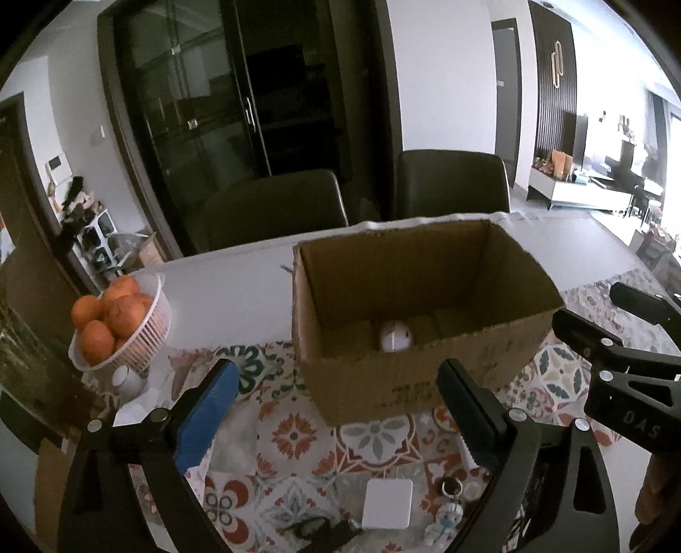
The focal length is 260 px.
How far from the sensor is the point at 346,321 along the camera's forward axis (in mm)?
351

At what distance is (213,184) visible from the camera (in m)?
1.340

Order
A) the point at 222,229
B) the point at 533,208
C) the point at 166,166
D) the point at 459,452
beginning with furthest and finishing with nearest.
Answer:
the point at 533,208, the point at 166,166, the point at 222,229, the point at 459,452

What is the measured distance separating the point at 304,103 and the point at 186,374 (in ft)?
4.671

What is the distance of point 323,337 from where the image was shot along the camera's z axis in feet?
1.142

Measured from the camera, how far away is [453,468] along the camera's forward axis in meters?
0.207

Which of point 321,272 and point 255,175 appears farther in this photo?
point 255,175

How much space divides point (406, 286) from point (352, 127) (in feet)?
4.398

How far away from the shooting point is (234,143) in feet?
3.898

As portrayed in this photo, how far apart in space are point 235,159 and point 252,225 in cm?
92.8

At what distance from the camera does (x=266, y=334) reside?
38.0 centimetres

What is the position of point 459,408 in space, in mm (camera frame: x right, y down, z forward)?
(45, 44, 82)

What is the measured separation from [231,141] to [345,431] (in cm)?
145.3

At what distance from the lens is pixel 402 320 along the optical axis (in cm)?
35.8

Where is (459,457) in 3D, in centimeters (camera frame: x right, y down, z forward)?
(13.0, 18.0, 21.5)

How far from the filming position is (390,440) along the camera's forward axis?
9.67 inches

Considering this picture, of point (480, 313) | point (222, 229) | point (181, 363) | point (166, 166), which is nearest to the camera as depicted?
point (181, 363)

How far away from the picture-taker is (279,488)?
21.4cm

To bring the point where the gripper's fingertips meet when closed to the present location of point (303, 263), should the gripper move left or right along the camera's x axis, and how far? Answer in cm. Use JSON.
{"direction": "left", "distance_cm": 3.6}

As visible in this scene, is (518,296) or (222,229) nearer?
(518,296)

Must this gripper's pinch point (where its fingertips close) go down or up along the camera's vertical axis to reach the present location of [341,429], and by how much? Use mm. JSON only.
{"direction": "down", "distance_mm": 122}

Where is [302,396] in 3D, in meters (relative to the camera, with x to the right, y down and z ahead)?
(-0.043, 0.131, 0.300)

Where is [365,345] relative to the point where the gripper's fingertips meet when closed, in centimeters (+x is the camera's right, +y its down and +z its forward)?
(3.6, 3.8, 20.1)

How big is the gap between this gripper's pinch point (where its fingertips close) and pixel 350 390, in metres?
0.077

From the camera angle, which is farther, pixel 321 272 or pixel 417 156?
pixel 417 156

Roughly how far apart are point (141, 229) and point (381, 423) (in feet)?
5.841

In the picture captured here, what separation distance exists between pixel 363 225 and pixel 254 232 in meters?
0.268
